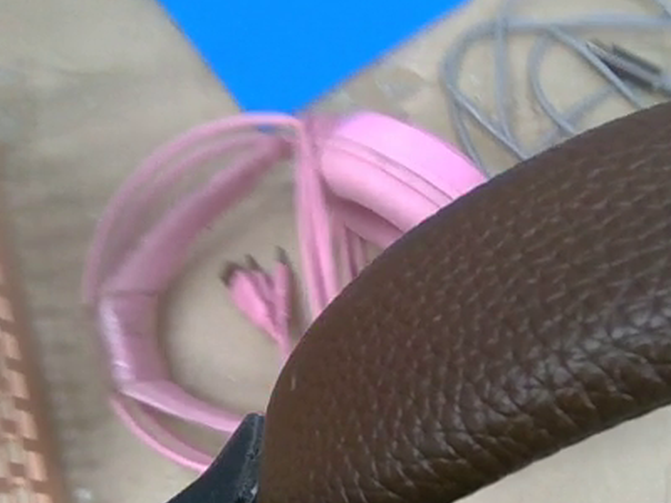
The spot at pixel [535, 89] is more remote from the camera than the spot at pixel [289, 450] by 14.0 in.
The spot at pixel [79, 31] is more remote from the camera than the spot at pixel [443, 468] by 15.0 in.
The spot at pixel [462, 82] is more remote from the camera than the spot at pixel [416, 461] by 14.6 in.
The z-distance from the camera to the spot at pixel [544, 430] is 2.4 in.
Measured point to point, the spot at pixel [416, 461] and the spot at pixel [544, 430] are 0.5 in apart.
